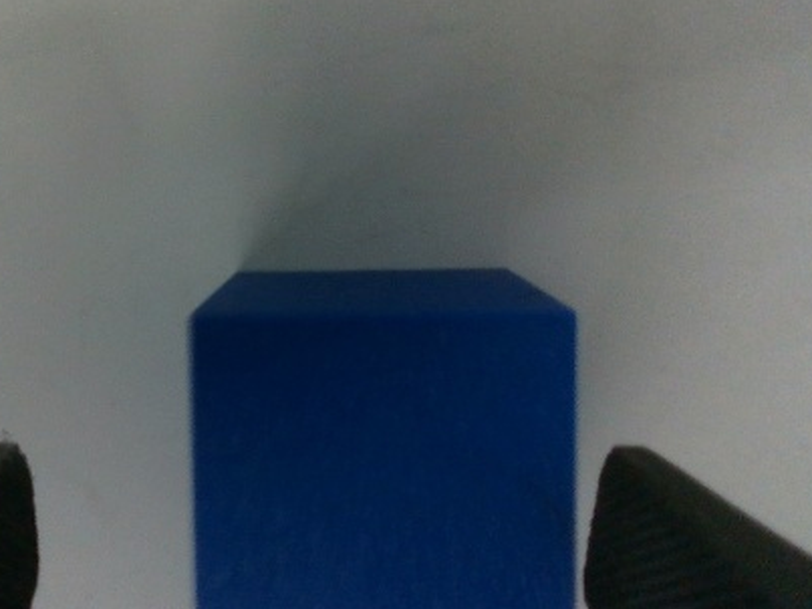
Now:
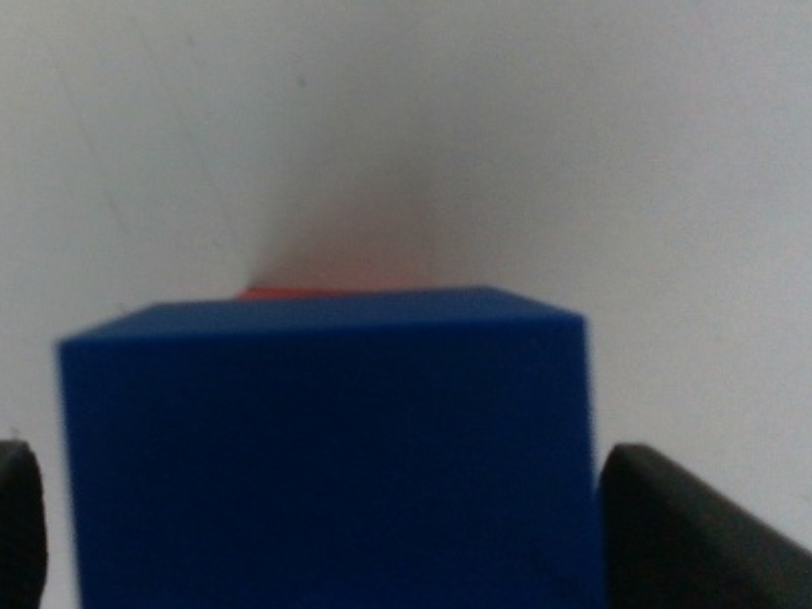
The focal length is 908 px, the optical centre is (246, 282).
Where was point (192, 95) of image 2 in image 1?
out of view
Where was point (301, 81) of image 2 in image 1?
out of view
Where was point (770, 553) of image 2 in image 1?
on the gripper
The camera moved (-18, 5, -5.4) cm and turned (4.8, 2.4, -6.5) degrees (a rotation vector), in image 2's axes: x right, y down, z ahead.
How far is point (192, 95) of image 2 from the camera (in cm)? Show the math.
Match in image 1: out of view, so can't triangulate
Depth ~ 22.8 cm
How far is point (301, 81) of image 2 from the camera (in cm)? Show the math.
Match in image 1: out of view, so can't triangulate
Depth ~ 22.7 cm
